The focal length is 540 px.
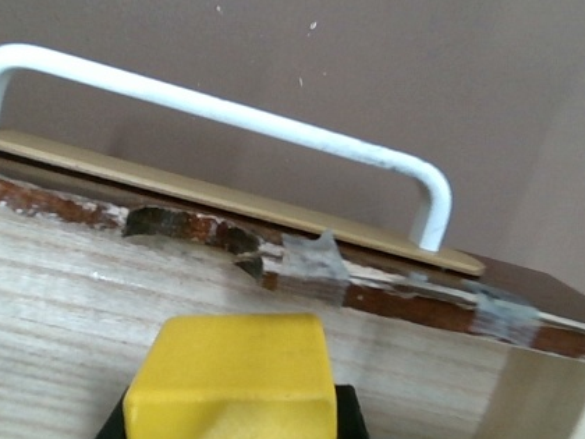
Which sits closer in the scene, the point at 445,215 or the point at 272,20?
the point at 445,215

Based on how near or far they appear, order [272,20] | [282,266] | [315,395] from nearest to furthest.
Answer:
[315,395], [282,266], [272,20]

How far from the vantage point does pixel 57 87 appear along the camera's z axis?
0.31 metres

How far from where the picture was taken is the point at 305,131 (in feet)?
0.59

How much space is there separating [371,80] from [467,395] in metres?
0.19

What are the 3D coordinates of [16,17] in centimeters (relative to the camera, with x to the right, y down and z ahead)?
(-15.5, -11.3, 29.4)

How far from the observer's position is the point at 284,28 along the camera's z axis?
313 millimetres

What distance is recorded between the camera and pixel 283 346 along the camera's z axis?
15.1cm

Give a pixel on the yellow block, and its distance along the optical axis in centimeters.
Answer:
[230, 428], 12.8 centimeters

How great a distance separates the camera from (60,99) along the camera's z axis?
30.9cm

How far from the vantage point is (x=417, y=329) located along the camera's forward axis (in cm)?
23.7

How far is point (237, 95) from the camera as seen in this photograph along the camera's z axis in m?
0.32

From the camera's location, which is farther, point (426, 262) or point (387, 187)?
point (387, 187)

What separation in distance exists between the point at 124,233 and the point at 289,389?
6.0cm

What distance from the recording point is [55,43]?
300 mm

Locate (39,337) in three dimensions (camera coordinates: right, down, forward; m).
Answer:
(-0.103, 0.048, 0.216)

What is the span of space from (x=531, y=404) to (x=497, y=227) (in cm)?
16.3

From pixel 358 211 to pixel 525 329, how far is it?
0.635 ft
